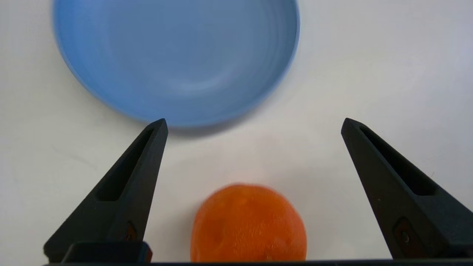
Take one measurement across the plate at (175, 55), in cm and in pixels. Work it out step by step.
Physical size ≈ 17.3 cm
Edge pixels: (66, 63), (291, 63)
Size in pixels = 291 - 66 = 225 px
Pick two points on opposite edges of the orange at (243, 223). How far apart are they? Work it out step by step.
Physical size ≈ 6.9 cm
Edge pixels: (193, 223), (303, 223)
Size in pixels = 303 - 193 = 110 px
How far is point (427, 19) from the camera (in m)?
0.268
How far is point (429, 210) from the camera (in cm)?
6.9
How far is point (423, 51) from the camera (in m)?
0.259
